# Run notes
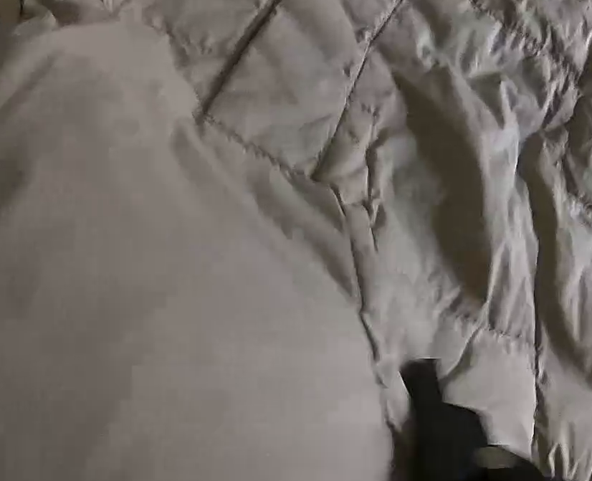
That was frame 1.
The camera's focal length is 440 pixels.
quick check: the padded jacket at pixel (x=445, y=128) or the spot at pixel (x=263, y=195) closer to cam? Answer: spot at pixel (x=263, y=195)
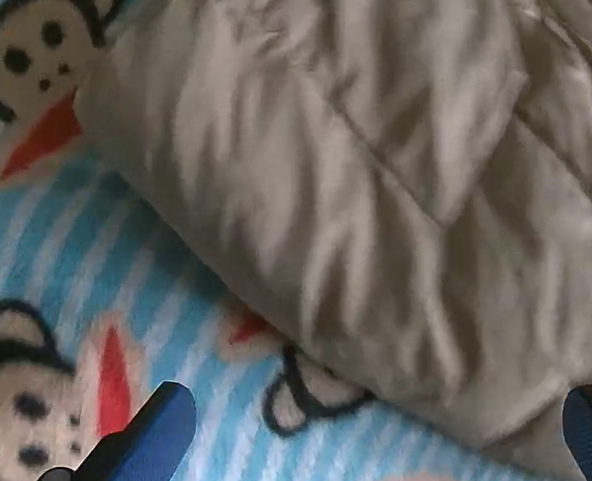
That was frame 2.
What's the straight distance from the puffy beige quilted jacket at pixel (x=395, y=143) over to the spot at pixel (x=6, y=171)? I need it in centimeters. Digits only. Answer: 12.6
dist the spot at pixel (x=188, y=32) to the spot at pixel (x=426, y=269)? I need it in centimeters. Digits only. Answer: 9.2
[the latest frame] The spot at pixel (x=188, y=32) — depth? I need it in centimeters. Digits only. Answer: 9.7
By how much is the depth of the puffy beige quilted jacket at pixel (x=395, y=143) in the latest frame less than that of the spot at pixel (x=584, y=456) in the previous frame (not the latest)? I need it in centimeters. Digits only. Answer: 2.8
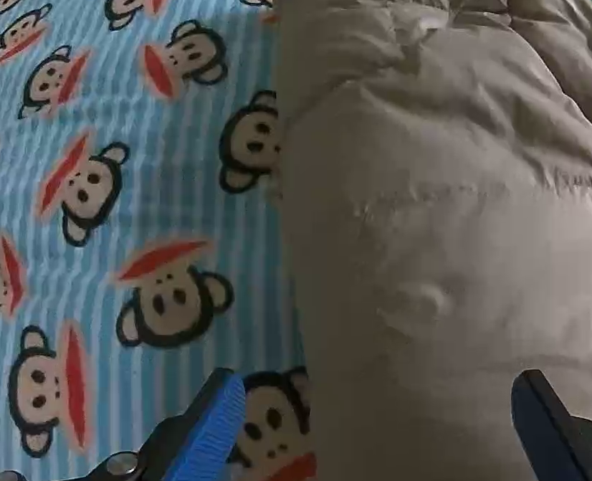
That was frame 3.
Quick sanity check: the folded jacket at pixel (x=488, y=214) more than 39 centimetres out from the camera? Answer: No
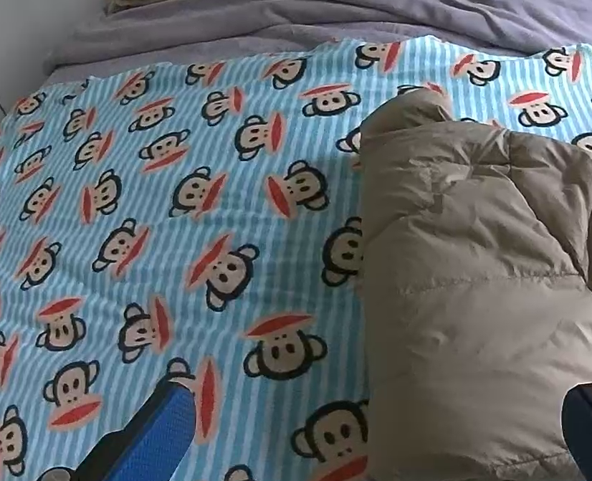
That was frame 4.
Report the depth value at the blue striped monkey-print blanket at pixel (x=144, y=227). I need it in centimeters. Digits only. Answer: 52.7
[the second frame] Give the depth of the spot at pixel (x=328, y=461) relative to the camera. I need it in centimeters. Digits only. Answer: 16.1
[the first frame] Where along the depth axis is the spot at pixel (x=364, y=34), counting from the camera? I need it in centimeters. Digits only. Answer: 13.9
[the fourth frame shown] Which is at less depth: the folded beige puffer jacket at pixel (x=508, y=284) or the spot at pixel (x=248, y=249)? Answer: folded beige puffer jacket at pixel (x=508, y=284)
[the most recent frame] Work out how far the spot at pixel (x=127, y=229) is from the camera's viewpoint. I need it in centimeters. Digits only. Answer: 53.2
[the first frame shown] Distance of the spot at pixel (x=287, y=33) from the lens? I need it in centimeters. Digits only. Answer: 12.9
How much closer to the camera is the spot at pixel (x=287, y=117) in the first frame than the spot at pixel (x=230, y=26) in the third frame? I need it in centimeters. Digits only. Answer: 21.0
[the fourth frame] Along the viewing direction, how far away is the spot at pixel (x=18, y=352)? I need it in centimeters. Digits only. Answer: 44.5
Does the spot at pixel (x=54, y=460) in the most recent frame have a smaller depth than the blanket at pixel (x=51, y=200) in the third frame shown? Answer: No
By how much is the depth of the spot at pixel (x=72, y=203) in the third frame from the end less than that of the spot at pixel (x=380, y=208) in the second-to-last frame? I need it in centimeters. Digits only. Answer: 3.8
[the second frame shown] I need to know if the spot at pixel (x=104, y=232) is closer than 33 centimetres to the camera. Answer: Yes
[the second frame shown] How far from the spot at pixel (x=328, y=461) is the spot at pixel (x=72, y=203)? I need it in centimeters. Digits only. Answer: 13.4
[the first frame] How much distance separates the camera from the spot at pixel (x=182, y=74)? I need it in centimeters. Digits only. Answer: 11.8
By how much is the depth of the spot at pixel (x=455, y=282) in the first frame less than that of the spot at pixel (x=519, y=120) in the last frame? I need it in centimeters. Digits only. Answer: 38.0
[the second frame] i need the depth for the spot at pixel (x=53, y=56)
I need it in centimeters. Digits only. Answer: 12.8
